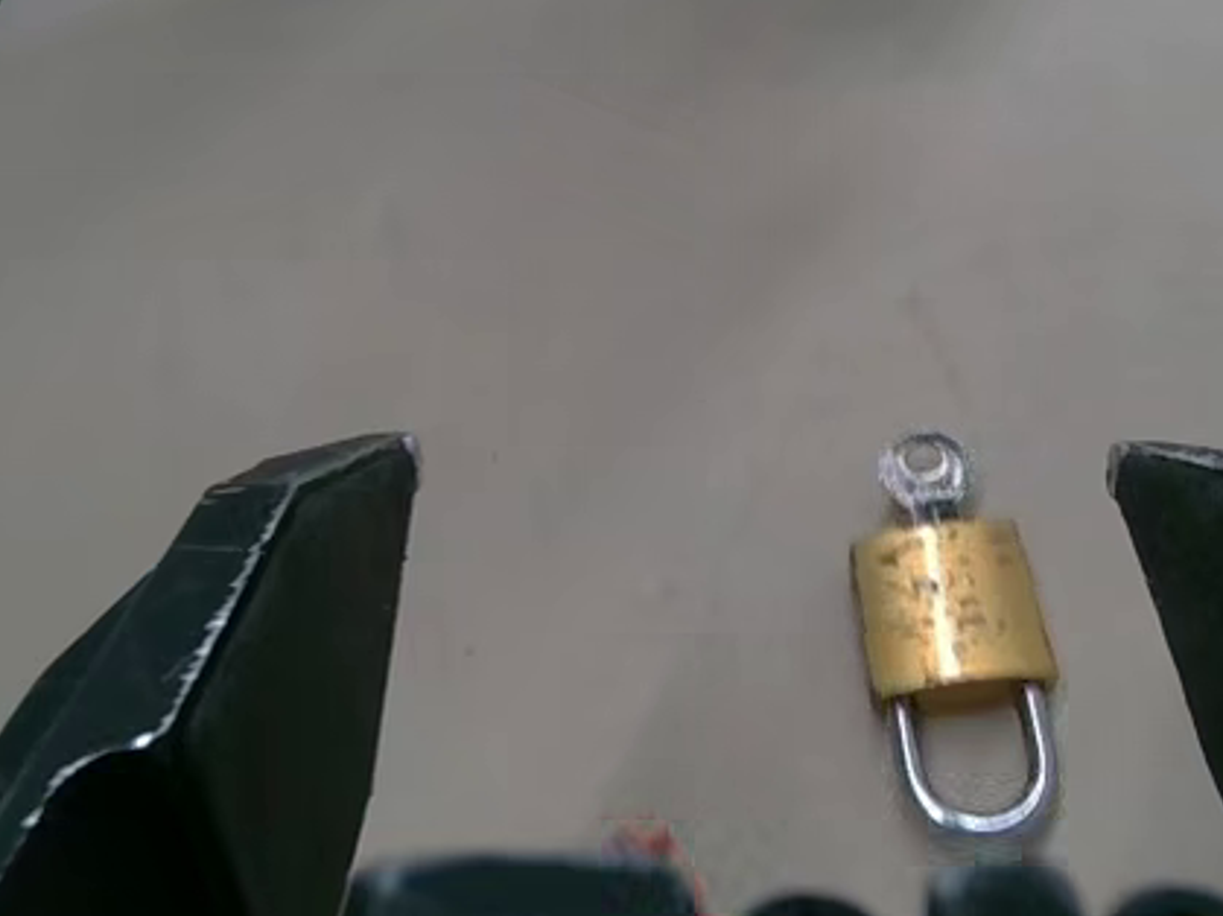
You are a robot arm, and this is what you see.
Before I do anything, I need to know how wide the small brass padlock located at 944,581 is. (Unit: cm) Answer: 2.2
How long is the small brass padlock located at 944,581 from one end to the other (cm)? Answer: 5.1
